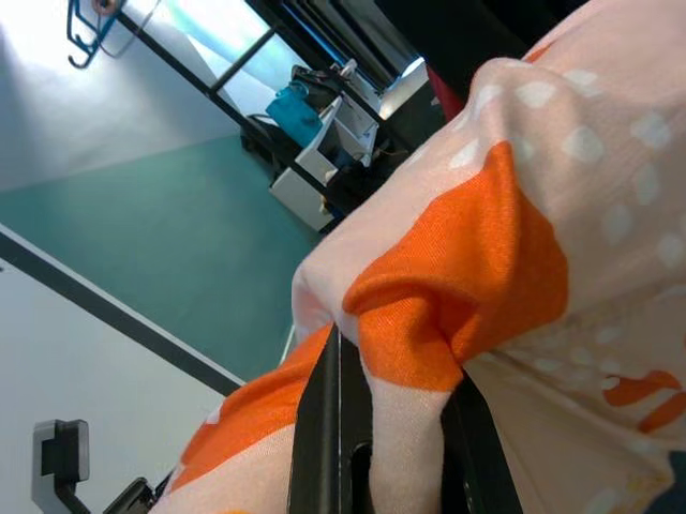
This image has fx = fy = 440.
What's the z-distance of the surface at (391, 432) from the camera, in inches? 2.5
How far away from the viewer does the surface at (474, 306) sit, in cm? 7.0
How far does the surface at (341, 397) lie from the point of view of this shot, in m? 0.067
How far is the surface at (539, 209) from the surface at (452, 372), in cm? 3.4
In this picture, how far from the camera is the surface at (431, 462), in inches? 2.4
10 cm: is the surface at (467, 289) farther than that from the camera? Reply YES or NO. NO
